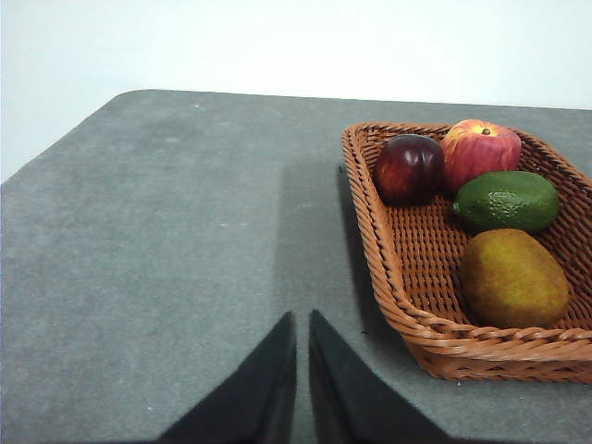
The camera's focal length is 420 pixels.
The z-distance from the camera to the golden fruit at (513, 278) is 25.3 centimeters.
By my estimate, the surface at (18, 396) is 22.3 centimeters from the camera.
The depth gap between the green fruit at (507, 200) and the farther surface at (199, 106) is 31.8 centimeters.
The z-distance from the camera to the dark purple fruit at (408, 168) is 36.3 centimeters.
The distance between the lens and the surface at (487, 286) is 26.2 centimeters.
The camera sees the surface at (63, 350) at a depth of 25.0 centimeters.
